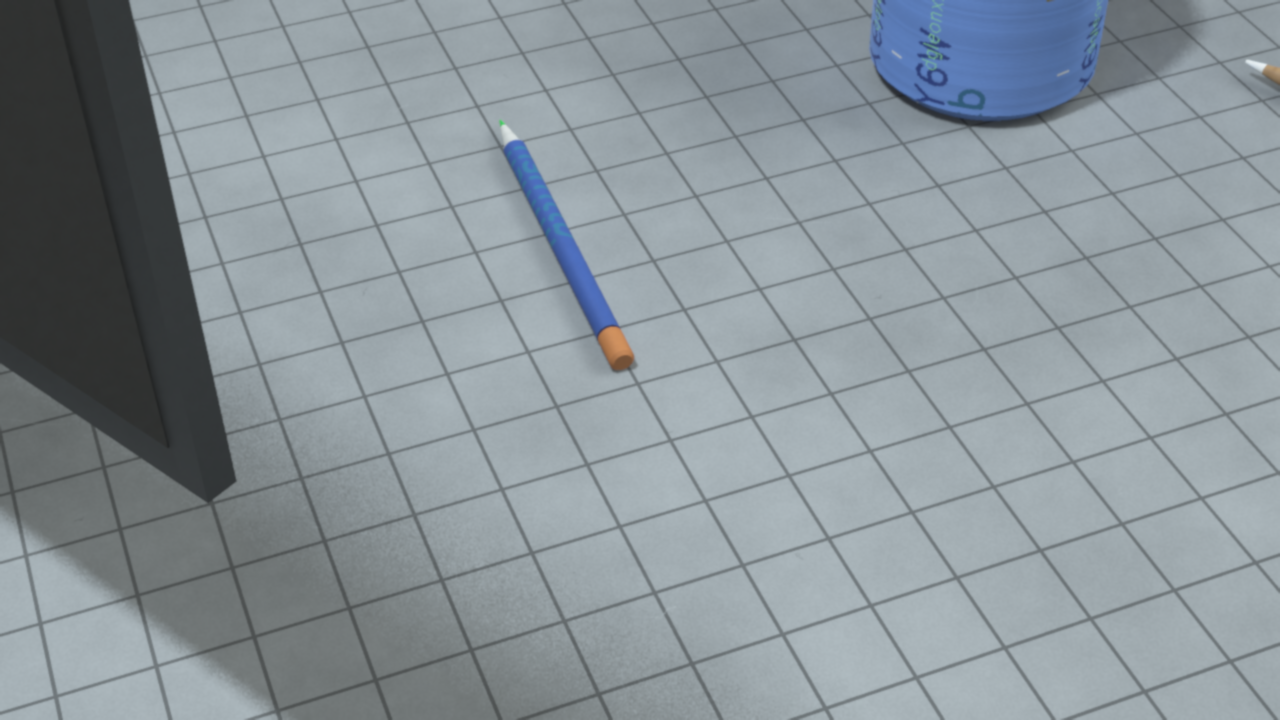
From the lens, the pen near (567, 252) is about 0.568 meters away.
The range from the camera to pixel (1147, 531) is 0.493 meters.
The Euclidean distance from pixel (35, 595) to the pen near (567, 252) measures 0.182 meters.
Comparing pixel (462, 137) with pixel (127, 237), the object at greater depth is pixel (462, 137).
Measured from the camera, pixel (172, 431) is 0.387 meters away.
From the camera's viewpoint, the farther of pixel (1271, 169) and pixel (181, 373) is pixel (1271, 169).
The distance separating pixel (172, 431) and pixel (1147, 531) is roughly 0.252 meters.
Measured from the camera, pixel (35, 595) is 0.481 meters away.
